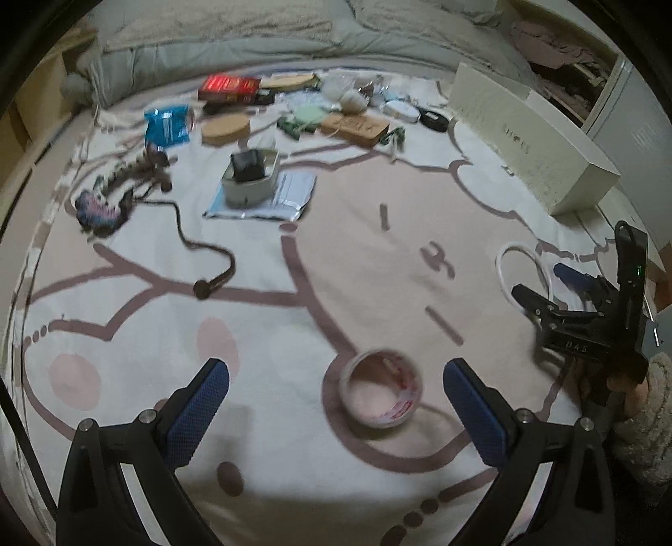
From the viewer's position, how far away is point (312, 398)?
143mm

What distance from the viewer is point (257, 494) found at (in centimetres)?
10.8

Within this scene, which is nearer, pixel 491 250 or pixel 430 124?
pixel 491 250

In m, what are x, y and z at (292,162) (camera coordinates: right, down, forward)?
(-0.043, -0.132, 0.247)

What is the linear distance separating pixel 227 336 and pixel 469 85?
530 mm

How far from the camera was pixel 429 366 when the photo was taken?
0.158 meters

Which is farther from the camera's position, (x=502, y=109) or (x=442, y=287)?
(x=502, y=109)

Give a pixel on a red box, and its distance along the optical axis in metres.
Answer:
[229,88], 0.267 metres

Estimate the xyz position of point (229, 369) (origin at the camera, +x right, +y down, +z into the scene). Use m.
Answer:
(-0.065, 0.051, 0.147)

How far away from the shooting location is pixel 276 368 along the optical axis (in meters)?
0.150

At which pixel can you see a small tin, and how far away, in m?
(250, 179), 0.190 m

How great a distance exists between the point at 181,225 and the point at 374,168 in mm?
201

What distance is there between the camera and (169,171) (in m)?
0.232

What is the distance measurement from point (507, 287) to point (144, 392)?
0.299 m

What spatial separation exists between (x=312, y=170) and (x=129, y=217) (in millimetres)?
196

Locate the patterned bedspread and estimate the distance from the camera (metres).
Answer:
[293,261], 0.188 metres

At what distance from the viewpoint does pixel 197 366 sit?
0.144 meters

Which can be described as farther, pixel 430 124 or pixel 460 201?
pixel 430 124

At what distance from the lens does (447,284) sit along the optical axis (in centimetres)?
19.0

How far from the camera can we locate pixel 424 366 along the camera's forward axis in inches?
6.22
